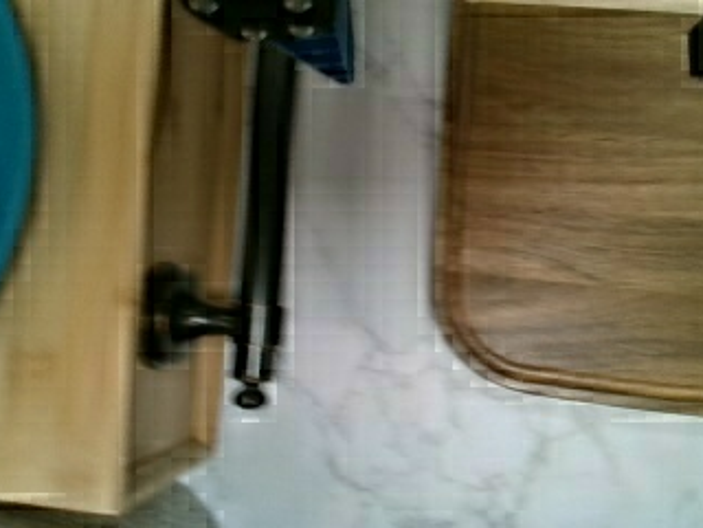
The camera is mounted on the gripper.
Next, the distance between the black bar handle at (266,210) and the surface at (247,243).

Approximately 1.8 centimetres

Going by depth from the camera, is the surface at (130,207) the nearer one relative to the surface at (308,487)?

Yes

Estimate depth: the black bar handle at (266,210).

Approximately 32.4 centimetres

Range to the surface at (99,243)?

Approximately 29.2 centimetres

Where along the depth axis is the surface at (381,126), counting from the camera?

Approximately 41.1 centimetres

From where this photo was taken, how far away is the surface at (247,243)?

Approximately 32.5 centimetres

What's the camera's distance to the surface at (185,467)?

Approximately 35.8 centimetres

